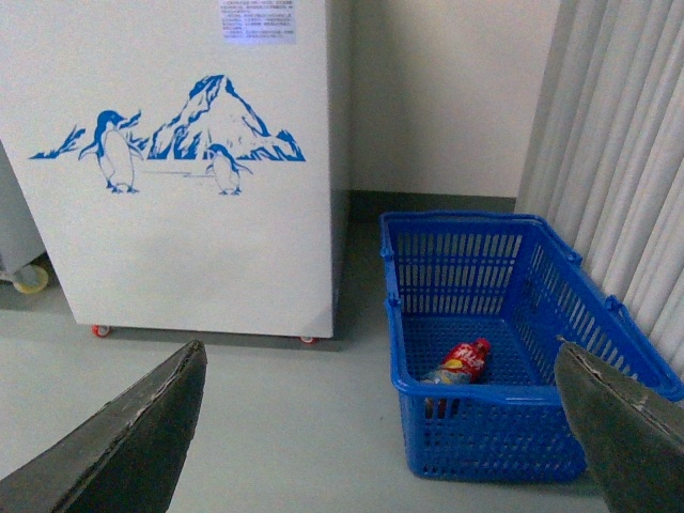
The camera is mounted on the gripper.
| depth to the point at (435, 302) | 93.0 cm |
| the notice at (259, 18)–the blue basket at (491, 438) distance | 63.5 cm |
| distance from camera to the notice at (259, 18) | 54.3 cm |
| viewer distance to the blue basket at (491, 438) | 57.5 cm |
| camera range gap the drink at (462, 361) over the point at (504, 419) | 20.7 cm |
| camera range to the point at (141, 410) | 7.4 cm |
